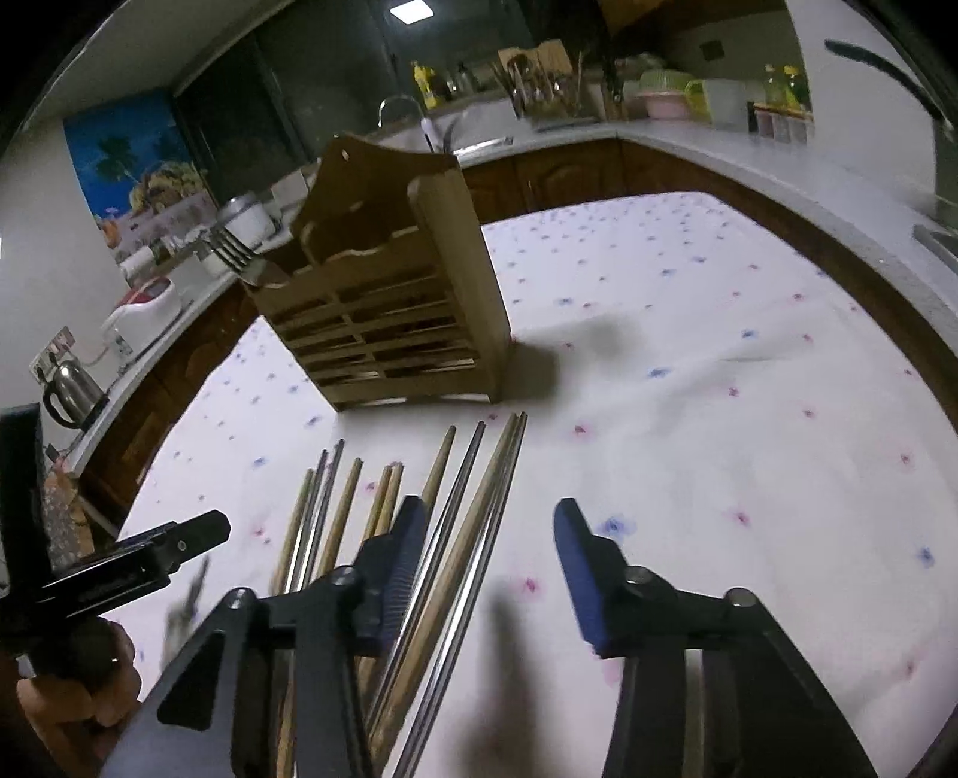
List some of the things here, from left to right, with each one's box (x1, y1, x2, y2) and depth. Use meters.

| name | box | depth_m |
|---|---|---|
| metal fork | [206, 226, 290, 288] | 0.197 |
| wooden utensil holder | [250, 136, 511, 410] | 0.186 |
| wooden chopstick | [269, 469, 314, 595] | 0.180 |
| metal chopstick | [282, 449, 328, 594] | 0.199 |
| metal chopstick | [296, 439, 345, 591] | 0.178 |
| wooden chopstick | [316, 458, 363, 578] | 0.183 |
| wooden chopstick | [368, 414, 518, 774] | 0.138 |
| metal chopstick | [393, 412, 527, 778] | 0.139 |
| wooden chopstick | [421, 426, 456, 522] | 0.194 |

